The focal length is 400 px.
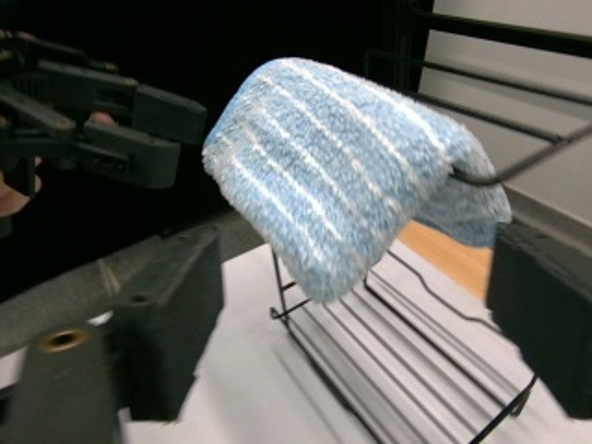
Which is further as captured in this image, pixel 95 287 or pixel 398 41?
pixel 95 287

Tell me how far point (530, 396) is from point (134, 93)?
0.39 meters

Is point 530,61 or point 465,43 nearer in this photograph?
point 530,61

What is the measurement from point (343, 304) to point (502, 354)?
16.7cm

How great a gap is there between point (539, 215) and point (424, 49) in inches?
28.88

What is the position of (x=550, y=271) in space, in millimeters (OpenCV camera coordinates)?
(47, 9, 71)

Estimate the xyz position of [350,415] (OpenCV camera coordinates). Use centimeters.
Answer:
(4.8, 16.8, 34.6)

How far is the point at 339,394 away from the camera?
0.36 metres

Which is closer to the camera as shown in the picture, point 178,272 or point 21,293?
point 178,272

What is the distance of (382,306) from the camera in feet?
1.44

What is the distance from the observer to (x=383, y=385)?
36.5 centimetres

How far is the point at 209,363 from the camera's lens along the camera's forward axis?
0.41 metres

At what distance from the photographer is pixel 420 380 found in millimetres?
363

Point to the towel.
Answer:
(337, 174)

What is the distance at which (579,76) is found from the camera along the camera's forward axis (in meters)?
1.14

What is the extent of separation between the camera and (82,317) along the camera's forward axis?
136.5 cm

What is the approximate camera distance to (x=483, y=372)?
1.184 feet

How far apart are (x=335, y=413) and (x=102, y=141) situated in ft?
0.95
